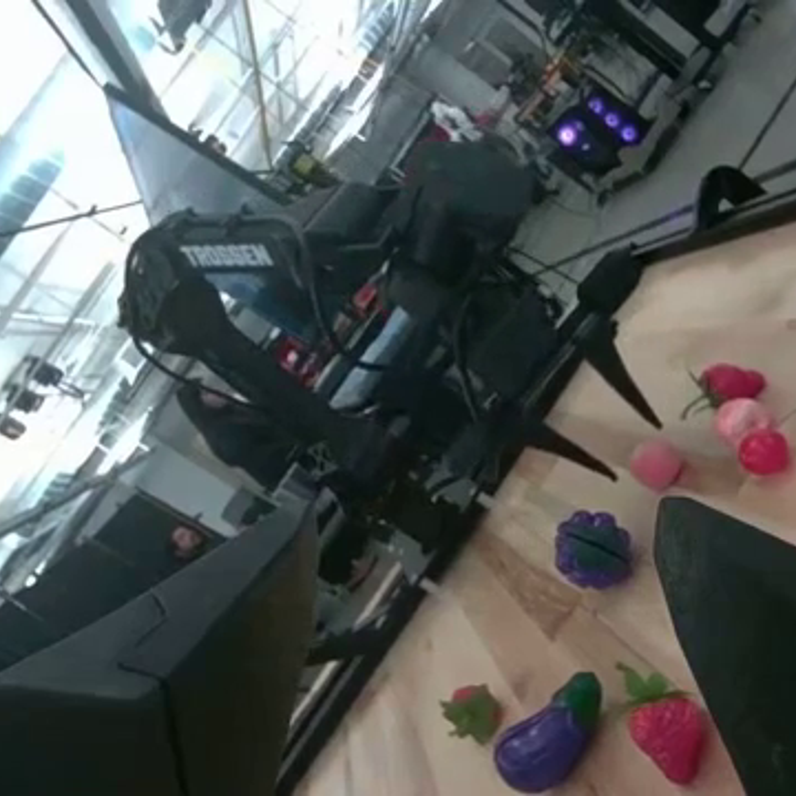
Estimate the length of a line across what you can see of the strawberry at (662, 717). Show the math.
True span ≈ 3.1 cm
Opposite edges: (635, 743), (686, 695)
Apparent span = √((686 - 635)² + (743 - 695)²) = 70 px
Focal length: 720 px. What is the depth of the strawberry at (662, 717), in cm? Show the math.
Distance = focal length · true span / apparent span = 720 · 3.1 / 70 = 31.9 cm
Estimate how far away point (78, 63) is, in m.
3.46
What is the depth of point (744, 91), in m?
3.72
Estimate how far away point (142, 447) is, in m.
4.47
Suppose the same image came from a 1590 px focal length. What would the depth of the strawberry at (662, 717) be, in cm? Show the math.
Distance = focal length · true span / apparent span = 1590 · 3.1 / 70 = 70.4 cm
